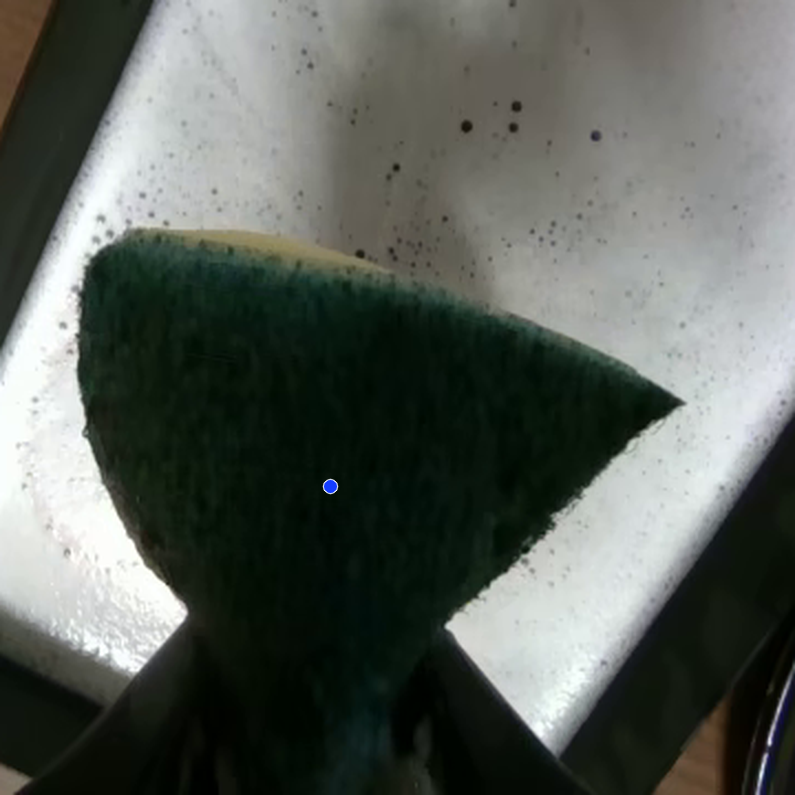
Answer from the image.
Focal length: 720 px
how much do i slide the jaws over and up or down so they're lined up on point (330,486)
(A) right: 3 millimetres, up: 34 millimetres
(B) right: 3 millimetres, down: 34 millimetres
(A) right: 3 millimetres, up: 34 millimetres
